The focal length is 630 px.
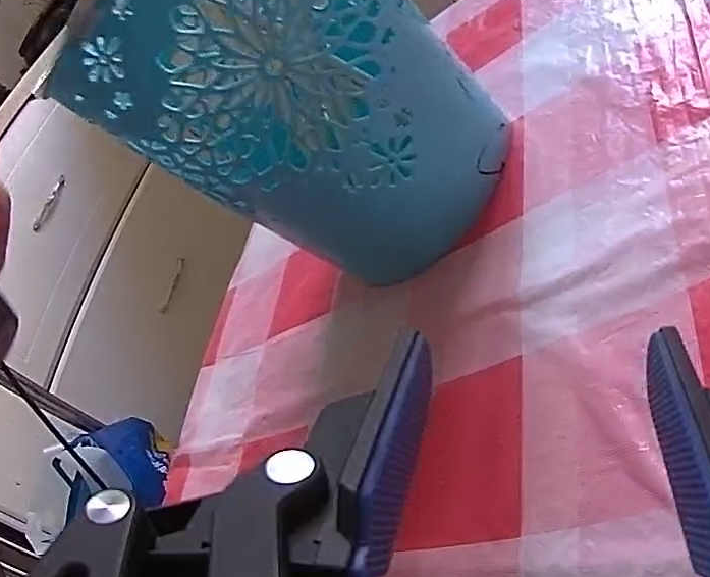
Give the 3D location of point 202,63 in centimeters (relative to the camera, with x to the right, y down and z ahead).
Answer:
(-5.0, -6.5, 17.9)

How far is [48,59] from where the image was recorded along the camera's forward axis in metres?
1.30

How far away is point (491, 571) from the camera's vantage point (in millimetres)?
155

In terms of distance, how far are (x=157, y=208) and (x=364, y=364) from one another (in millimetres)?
1282

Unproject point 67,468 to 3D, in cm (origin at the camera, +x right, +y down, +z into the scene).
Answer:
(-42.5, 26.2, 80.9)

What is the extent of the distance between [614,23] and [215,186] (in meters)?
0.17

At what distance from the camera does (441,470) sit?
0.19 m

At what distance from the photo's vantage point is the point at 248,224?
1589 mm

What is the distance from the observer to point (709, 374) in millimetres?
128

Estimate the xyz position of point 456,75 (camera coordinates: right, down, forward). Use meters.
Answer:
(0.037, -0.081, 0.227)

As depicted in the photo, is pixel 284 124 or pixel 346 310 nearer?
pixel 284 124

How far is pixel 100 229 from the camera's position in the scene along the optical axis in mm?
1310

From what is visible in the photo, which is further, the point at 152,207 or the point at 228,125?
the point at 152,207

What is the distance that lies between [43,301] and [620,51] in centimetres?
123.3

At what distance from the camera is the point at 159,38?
17.1 centimetres

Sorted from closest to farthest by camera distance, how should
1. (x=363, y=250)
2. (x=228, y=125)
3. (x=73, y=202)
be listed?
(x=228, y=125)
(x=363, y=250)
(x=73, y=202)

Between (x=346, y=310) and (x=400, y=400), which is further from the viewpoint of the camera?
(x=346, y=310)

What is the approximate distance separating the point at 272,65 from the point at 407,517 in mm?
146

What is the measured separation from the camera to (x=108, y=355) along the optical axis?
1.24m

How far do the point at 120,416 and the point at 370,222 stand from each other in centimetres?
114.6

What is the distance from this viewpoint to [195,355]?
4.521 ft

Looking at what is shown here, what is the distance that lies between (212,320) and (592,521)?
1.36 metres

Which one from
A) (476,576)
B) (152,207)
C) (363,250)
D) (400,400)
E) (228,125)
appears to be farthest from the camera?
(152,207)
